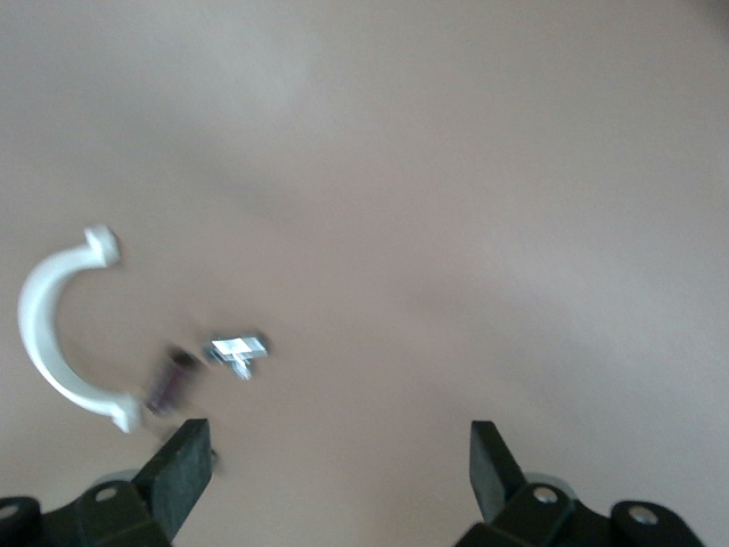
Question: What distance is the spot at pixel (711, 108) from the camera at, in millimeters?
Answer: about 381 millimeters

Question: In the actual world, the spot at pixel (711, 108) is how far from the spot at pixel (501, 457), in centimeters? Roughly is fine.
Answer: about 42 centimeters

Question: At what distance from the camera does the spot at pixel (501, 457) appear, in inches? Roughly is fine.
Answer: about 5 inches

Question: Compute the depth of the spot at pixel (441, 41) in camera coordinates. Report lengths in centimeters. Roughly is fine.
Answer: about 38 centimeters

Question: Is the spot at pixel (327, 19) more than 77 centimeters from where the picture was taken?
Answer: no

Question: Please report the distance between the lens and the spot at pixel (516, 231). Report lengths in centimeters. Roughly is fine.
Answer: about 41 centimeters

